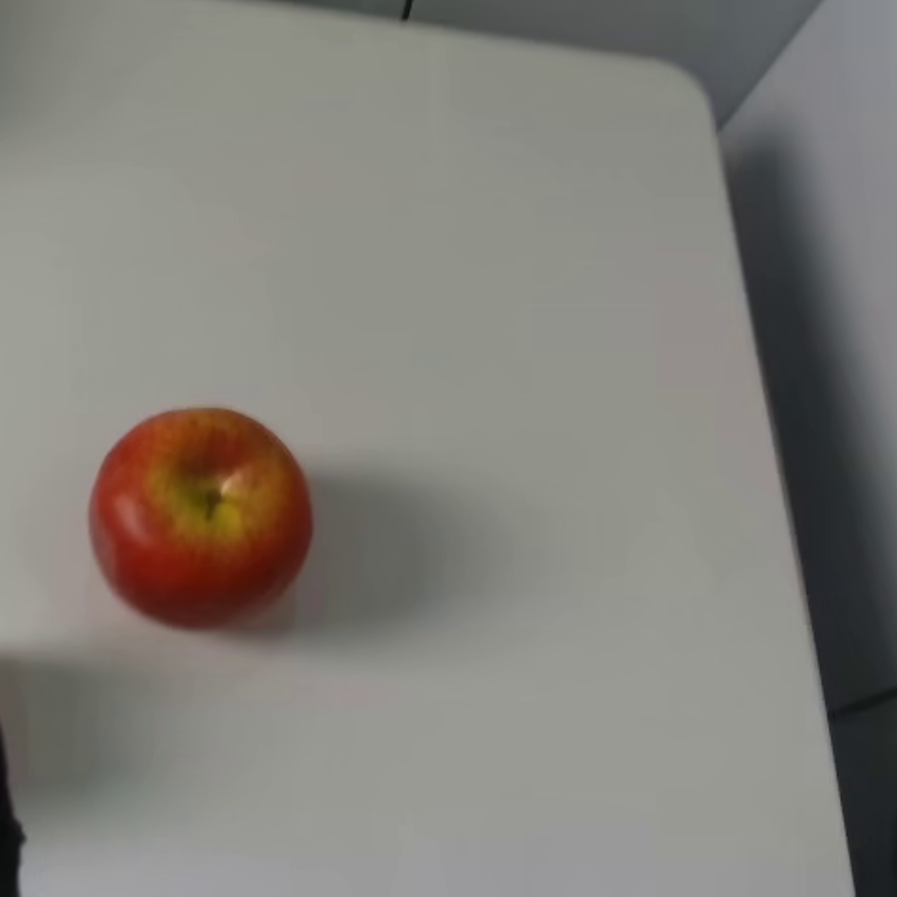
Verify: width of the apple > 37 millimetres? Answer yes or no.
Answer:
yes
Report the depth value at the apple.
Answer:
roughly 403 millimetres
